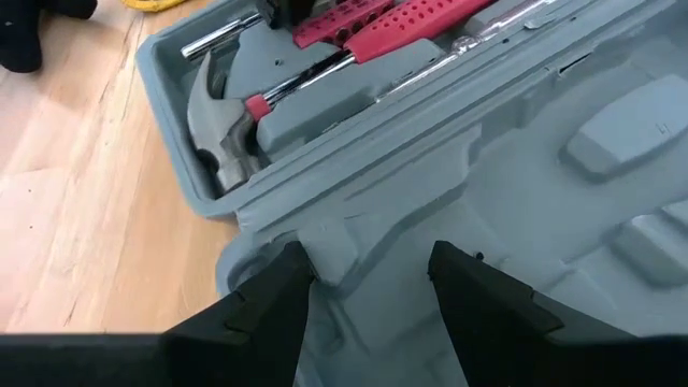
Relative to the camera, the surface at (472, 191) sits at a depth of 12.3cm.
The photo places the surface at (68, 176) at a depth of 17.6cm.
The nearer to the camera, of the surface at (228, 94) and the surface at (477, 112), is the surface at (477, 112).
The straight-line distance between the surface at (372, 58) and the surface at (228, 94) is 6.3cm.
Of the surface at (377, 177) and the surface at (372, 58), the one farther from the camera is the surface at (372, 58).
The surface at (44, 270) appears at a camera distance of 15.2cm.
The distance separating the surface at (477, 112) and the surface at (472, 191) is roughly 2.8cm.
